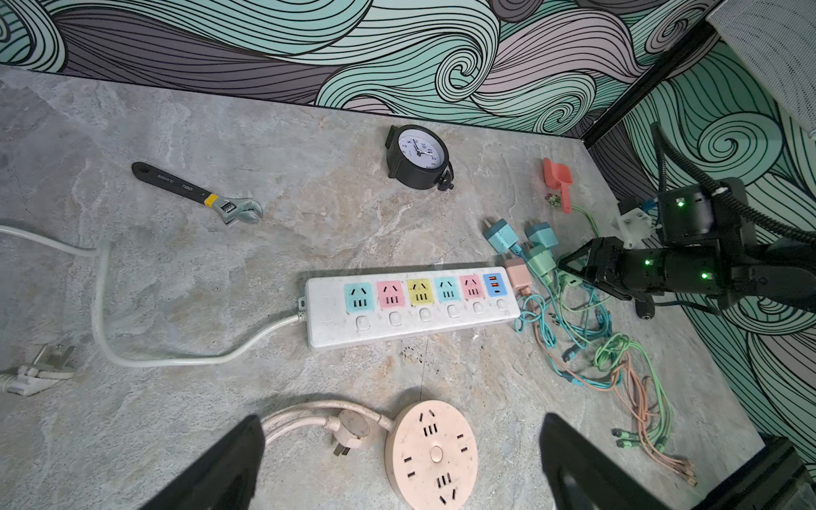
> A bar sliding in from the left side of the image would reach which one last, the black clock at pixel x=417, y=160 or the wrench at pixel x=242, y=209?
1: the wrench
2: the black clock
2
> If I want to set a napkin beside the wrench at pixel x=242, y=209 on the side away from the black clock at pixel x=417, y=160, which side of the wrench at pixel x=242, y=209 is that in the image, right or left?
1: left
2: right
1
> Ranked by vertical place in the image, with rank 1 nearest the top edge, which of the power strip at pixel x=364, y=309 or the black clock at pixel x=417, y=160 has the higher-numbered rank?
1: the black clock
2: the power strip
2
